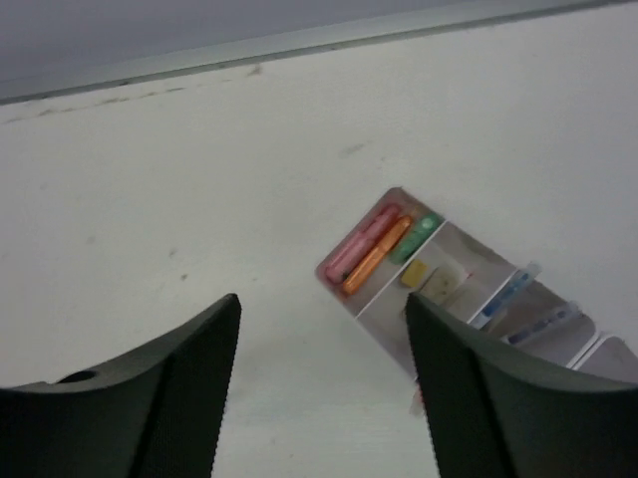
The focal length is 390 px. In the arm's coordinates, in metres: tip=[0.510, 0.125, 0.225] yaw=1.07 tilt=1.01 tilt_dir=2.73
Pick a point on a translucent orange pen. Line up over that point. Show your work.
Translucent orange pen: at (375, 256)
Spot straight below the gripper: (352, 294)
Offset right in the picture ≈ 0.016 m
Offset up in the picture ≈ 0.028 m
Picture right, in the arm's axes = (cos(yaw), sin(yaw)) = (cos(1.07), sin(1.07)) = (0.480, 0.877)
Picture up, in the arm's axes = (-sin(yaw), cos(yaw)) = (-0.877, 0.480)
Move = offset right * picture right + offset up * picture up = 0.016 * (0.480, 0.877) + 0.028 * (-0.877, 0.480) = (-0.017, 0.027) m
New position = tip + move = (0.510, 0.125) + (-0.017, 0.027) = (0.493, 0.152) m
Length of the move = sqrt((-0.017)^2 + 0.027^2) = 0.032 m
Already lined up (within 0.02 m)? 0.032 >= 0.02, so no
